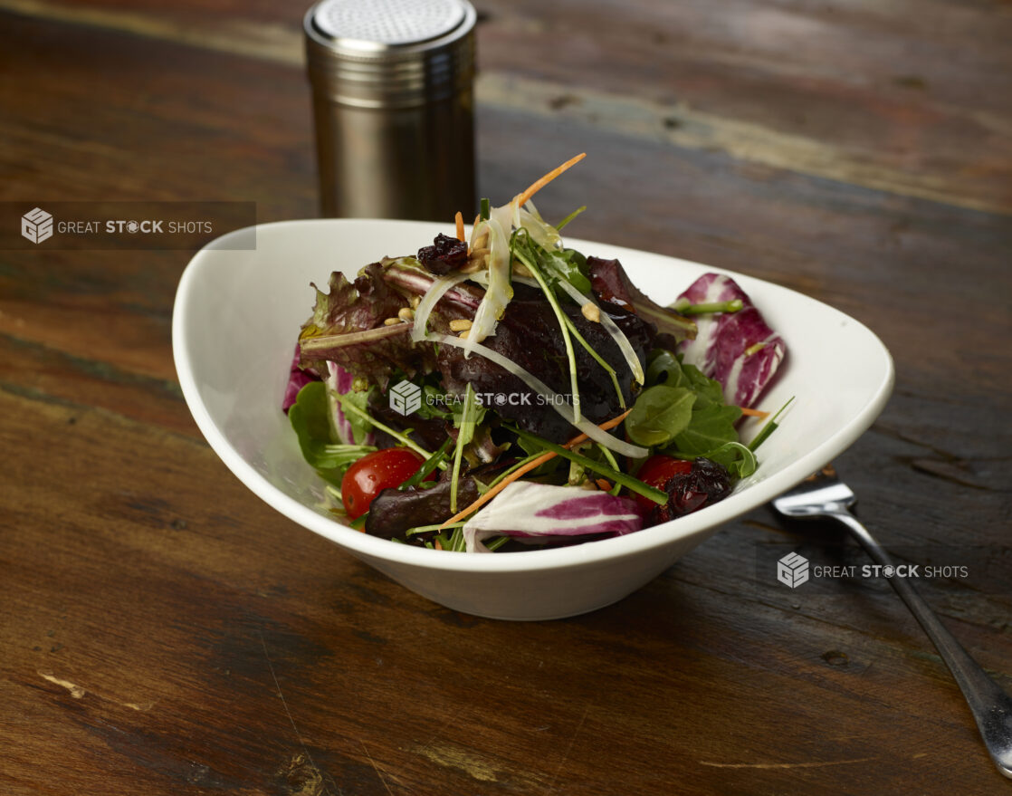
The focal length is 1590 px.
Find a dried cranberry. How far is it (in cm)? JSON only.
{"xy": [693, 490], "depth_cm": 49.9}
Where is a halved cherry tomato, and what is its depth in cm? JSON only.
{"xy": [377, 477], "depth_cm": 53.4}
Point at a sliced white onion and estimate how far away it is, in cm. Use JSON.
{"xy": [545, 394], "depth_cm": 50.6}
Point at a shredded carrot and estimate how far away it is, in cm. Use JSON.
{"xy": [526, 470], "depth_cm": 50.7}
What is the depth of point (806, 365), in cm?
54.9
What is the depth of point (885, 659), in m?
0.528
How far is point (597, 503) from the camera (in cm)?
50.1
